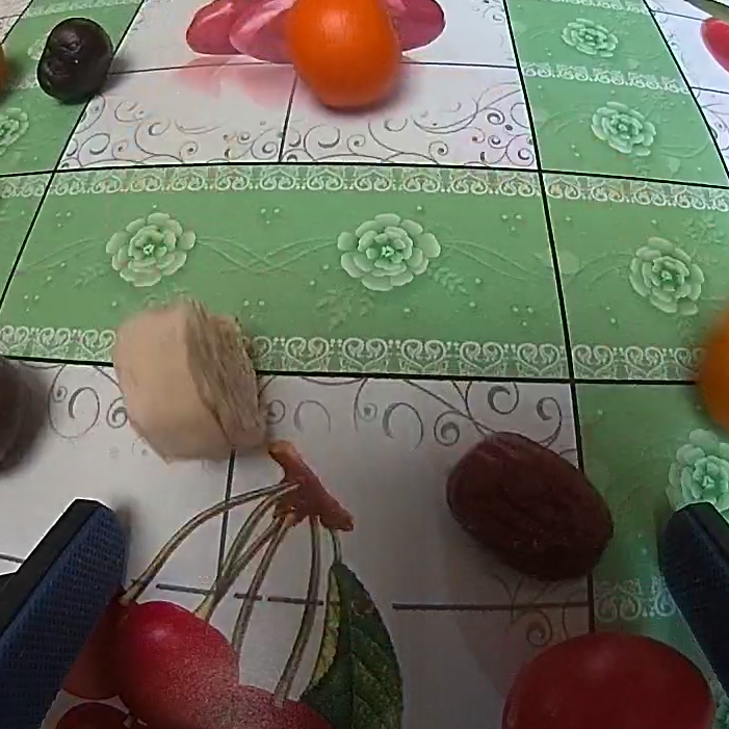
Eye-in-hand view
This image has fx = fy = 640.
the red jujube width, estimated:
2.0 cm.
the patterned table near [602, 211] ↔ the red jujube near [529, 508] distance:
8.5 cm.
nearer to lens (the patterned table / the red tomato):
The red tomato.
